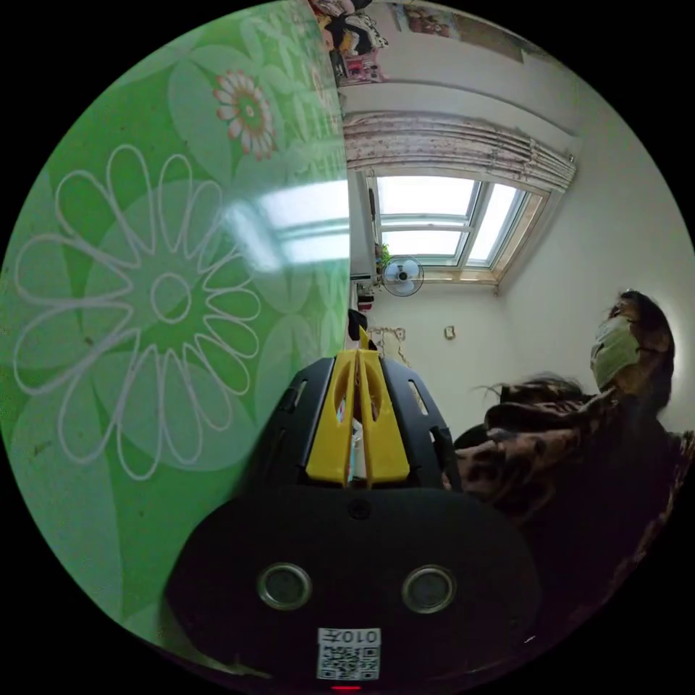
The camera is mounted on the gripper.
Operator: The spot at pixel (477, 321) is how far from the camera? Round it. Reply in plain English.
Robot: About 3.3 m from the camera.
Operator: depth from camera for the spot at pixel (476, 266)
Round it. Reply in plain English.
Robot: Its depth is about 3.3 m.
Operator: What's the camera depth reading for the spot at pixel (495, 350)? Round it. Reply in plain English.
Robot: 3.1 m or so.
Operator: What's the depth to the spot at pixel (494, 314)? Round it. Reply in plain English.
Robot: Close to 3.3 m.
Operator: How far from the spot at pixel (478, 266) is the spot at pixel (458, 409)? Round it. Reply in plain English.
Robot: Approximately 2.7 m.
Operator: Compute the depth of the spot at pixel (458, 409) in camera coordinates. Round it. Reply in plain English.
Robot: 3.0 m.
